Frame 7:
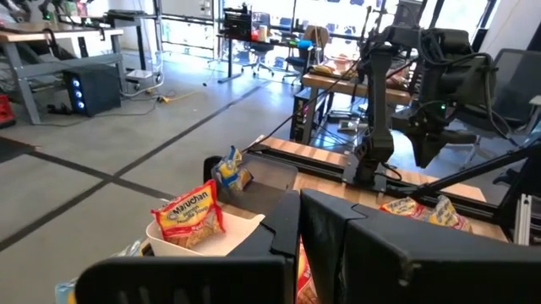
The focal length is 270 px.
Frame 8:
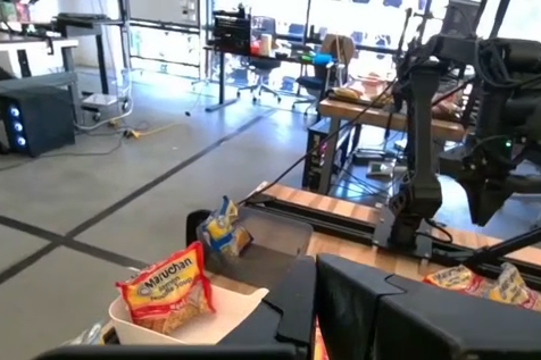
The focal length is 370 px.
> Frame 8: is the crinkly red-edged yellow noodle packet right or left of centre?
left
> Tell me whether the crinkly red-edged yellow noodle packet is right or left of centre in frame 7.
left
